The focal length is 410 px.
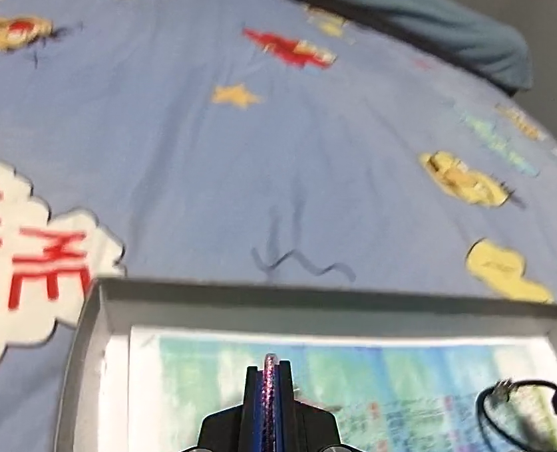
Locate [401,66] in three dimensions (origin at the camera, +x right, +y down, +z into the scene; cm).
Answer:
(21.9, -29.2, 67.8)

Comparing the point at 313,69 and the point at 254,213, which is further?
the point at 313,69

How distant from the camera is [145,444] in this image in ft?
0.413

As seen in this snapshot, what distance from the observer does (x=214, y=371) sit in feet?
0.514

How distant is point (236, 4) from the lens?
62.2 centimetres

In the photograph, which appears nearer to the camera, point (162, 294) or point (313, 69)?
point (162, 294)

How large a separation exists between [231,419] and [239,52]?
16.94 inches

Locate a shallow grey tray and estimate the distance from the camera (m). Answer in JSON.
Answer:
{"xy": [323, 297], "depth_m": 0.167}

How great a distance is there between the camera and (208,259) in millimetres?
201

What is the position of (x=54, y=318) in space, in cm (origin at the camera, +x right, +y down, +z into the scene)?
(-9.1, 3.5, 14.6)

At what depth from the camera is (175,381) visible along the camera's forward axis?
0.148 meters

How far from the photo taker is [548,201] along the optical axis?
47.8 cm

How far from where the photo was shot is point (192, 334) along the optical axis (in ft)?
0.535

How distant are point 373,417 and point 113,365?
0.114 meters

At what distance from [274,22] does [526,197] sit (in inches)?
17.68

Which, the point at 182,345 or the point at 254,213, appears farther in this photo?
the point at 254,213

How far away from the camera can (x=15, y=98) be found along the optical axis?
9.68 inches

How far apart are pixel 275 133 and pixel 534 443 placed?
0.941 ft
